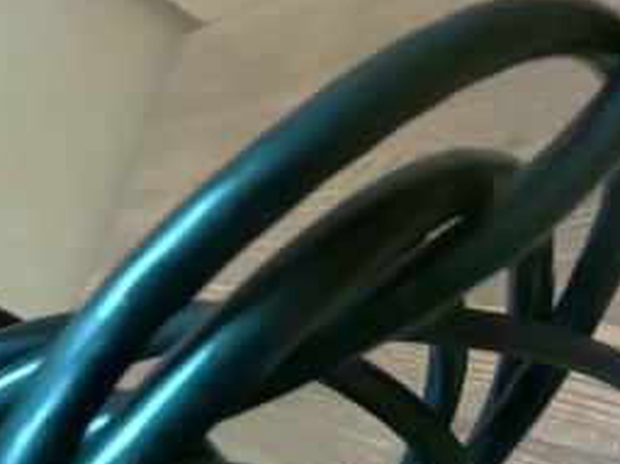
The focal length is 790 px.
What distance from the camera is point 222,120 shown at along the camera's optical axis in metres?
0.921

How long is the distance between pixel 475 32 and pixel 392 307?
1.24 inches

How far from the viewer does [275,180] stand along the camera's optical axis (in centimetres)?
7.5

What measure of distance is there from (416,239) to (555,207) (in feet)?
0.059

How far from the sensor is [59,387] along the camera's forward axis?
7.4 centimetres

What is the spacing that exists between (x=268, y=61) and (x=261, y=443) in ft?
1.468

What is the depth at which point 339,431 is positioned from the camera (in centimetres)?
57.1

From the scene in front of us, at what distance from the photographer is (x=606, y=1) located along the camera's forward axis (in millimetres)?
553

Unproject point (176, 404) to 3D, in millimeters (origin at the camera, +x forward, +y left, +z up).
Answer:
(76, 13, -17)

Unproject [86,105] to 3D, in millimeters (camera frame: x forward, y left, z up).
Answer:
(1058, 310, 175)

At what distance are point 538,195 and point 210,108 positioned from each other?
886 mm

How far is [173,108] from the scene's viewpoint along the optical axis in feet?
3.442

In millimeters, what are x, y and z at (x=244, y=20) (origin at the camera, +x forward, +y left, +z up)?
(989, 85, 266)

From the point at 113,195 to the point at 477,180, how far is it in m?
1.022

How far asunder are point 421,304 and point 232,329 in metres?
0.026

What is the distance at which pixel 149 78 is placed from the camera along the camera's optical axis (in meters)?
1.114

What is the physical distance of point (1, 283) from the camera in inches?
38.58

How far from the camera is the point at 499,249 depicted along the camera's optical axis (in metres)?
0.096
